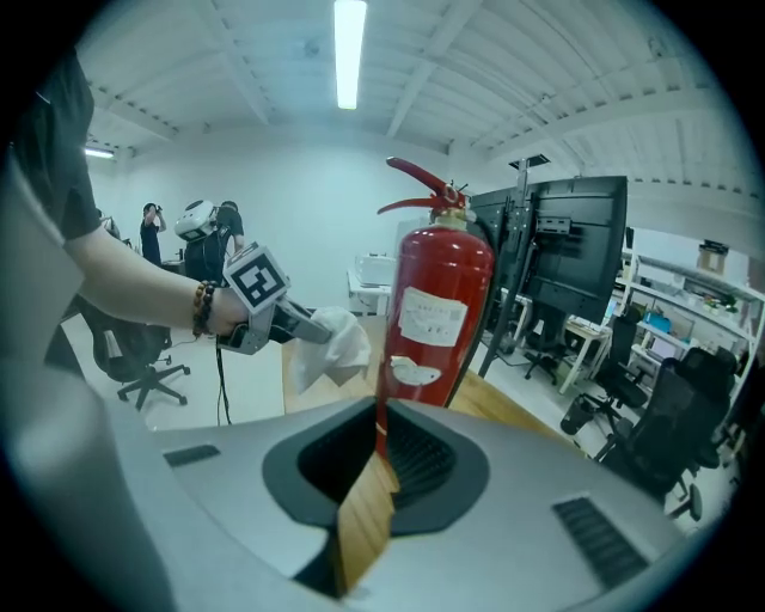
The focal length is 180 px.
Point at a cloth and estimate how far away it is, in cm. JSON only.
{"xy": [335, 348], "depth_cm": 30.8}
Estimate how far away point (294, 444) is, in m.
0.053
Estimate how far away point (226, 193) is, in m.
1.744
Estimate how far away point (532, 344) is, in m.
1.714
